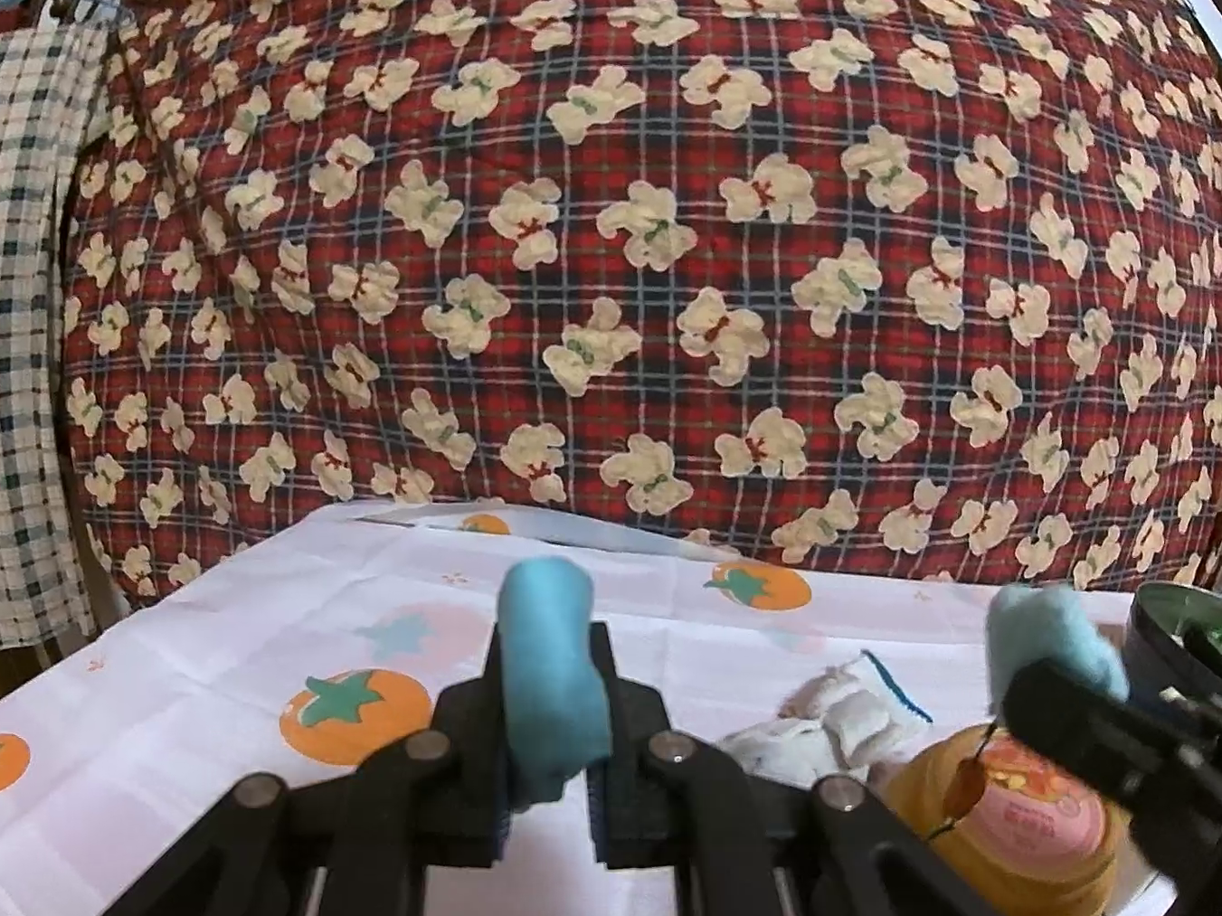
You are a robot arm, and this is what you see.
Q: Which of the two, the white tomato-print table cover at (x=204, y=652) or the blue cloth at (x=548, y=661), is further from the camera?
A: white tomato-print table cover
Q: Which of the two, the red plaid bear-print blanket at (x=657, y=245) or the white knit glove at (x=828, y=715), is further from the camera?
A: red plaid bear-print blanket
Q: Ignore everything else; how wide is the blue cloth at (x=548, y=661) (cm)?
A: 1.5
